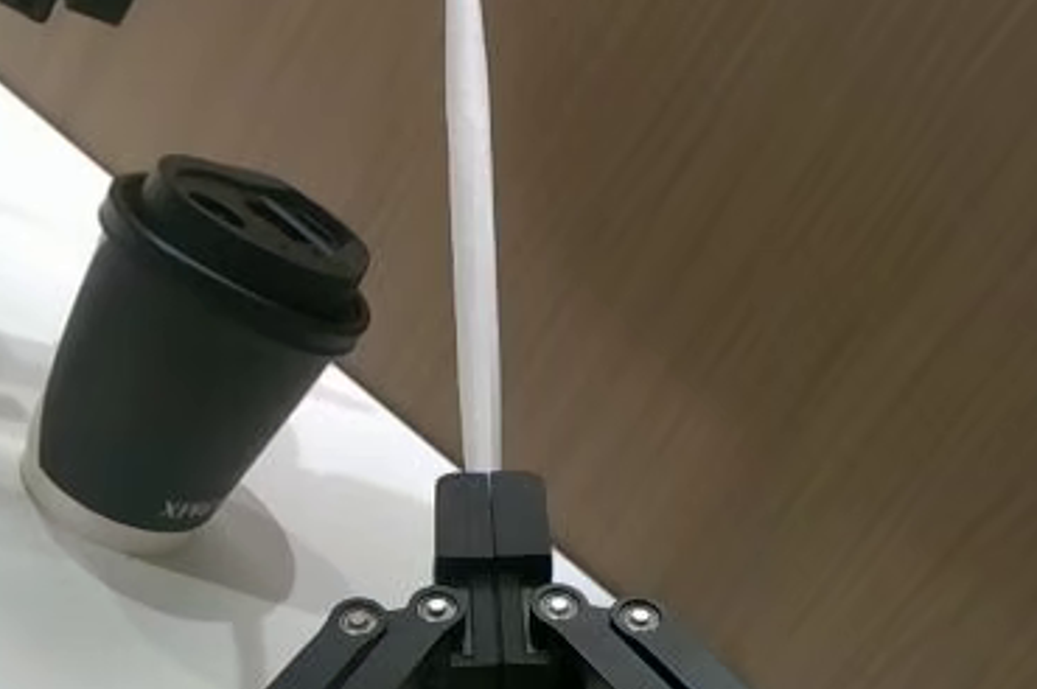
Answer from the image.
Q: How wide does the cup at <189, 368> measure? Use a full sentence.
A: The true width of the cup at <189, 368> is 0.073m.
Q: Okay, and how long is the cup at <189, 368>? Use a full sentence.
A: Physically, the cup at <189, 368> is about 0.121m in length.
